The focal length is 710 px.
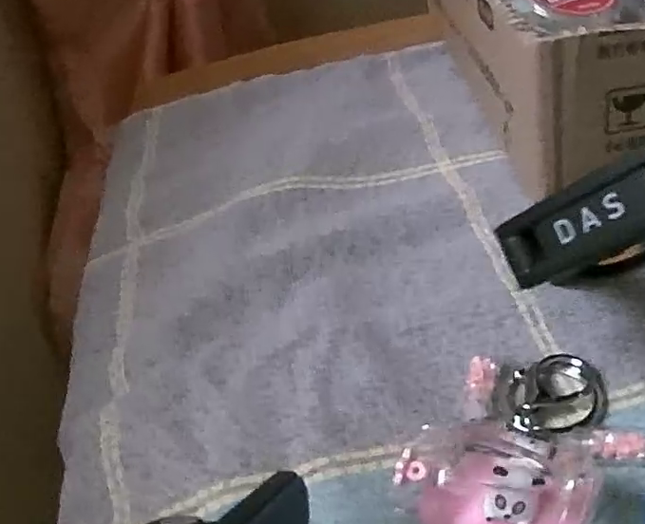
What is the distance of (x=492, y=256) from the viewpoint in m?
0.258

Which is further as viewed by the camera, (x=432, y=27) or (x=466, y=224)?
(x=432, y=27)

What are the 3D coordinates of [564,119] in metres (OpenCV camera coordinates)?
(0.088, -0.054, 0.248)

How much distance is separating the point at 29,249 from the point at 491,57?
503 millimetres

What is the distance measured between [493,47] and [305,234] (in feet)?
0.366

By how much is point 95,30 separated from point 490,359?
0.616 m

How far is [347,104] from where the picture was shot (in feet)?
1.240

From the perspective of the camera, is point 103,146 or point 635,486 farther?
point 103,146

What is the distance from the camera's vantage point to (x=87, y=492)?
0.209 meters

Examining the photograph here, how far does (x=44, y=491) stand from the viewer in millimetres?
564

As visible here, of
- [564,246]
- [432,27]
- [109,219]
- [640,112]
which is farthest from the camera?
[432,27]

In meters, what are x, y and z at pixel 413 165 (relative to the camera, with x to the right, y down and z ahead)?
(0.040, -0.044, 0.317)

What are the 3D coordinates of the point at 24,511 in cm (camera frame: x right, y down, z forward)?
(-25.3, 19.3, 51.9)

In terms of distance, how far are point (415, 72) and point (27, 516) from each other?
44.9 centimetres

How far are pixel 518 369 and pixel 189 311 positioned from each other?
122 millimetres

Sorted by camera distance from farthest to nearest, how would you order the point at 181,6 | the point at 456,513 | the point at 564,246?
the point at 181,6
the point at 564,246
the point at 456,513

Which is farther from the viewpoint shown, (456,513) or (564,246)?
(564,246)

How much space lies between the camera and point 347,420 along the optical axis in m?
0.206

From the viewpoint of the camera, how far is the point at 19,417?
558mm

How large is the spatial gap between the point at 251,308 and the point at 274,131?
0.139 m

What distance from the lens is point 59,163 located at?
0.742m

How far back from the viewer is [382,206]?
294 mm

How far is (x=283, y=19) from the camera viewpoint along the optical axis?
994mm
